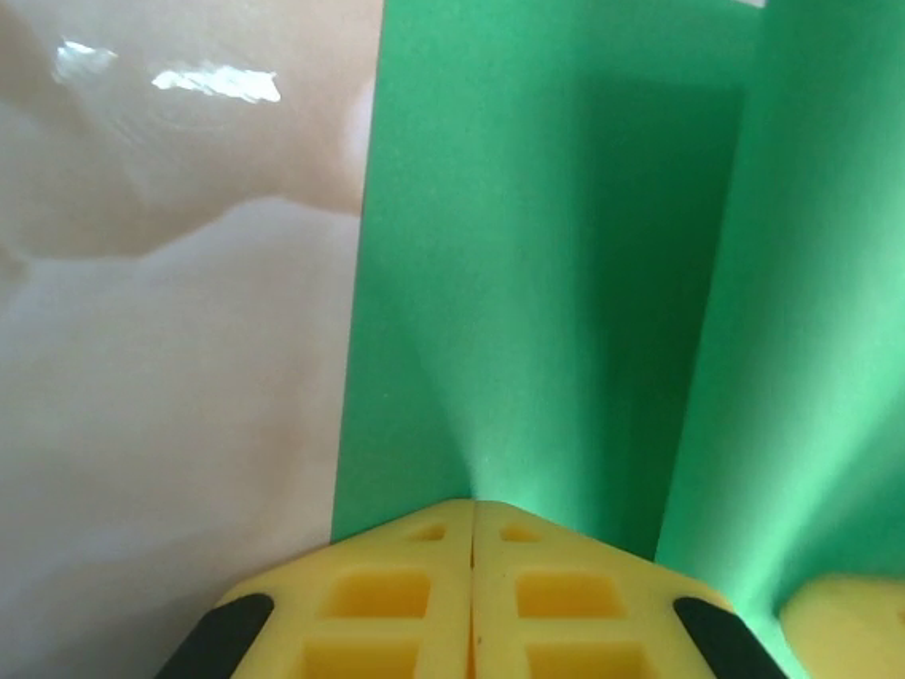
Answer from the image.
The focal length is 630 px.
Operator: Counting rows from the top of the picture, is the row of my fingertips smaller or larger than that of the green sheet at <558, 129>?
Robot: larger
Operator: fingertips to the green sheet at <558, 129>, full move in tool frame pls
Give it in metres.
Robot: 0.010 m right / 0.057 m up / 0.008 m forward
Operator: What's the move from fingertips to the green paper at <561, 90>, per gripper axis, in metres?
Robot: 0.010 m right / 0.062 m up / 0.009 m forward
